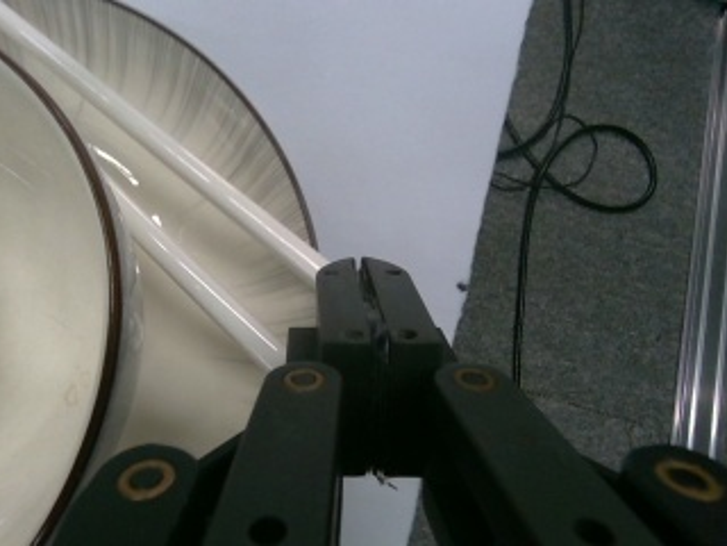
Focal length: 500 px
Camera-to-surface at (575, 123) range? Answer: About 100.0 cm.
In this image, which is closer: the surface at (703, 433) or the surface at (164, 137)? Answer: It's the surface at (164, 137).
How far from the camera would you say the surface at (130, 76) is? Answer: The surface at (130, 76) sits about 13.7 cm away.
